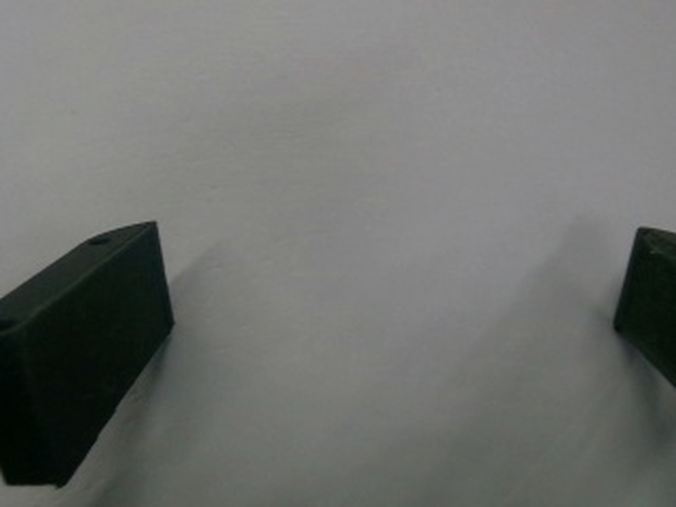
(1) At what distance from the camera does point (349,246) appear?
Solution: 10.7 cm
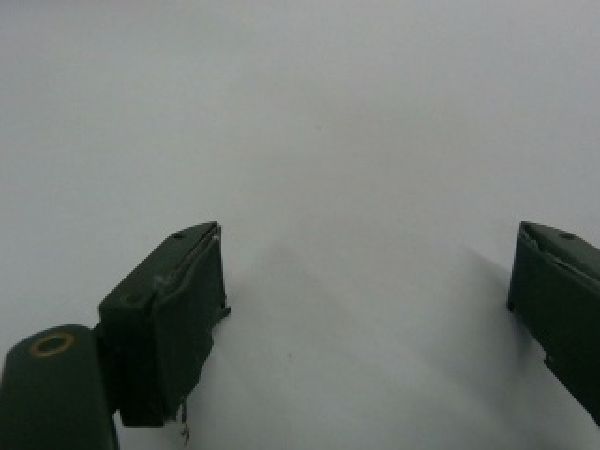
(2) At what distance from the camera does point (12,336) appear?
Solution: 10.0 cm
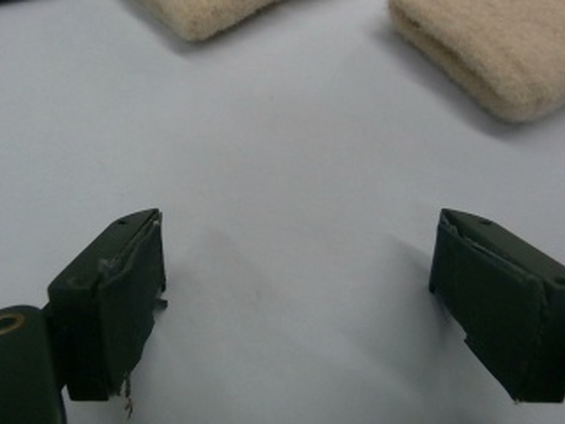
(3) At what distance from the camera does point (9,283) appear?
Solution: 10.8 cm
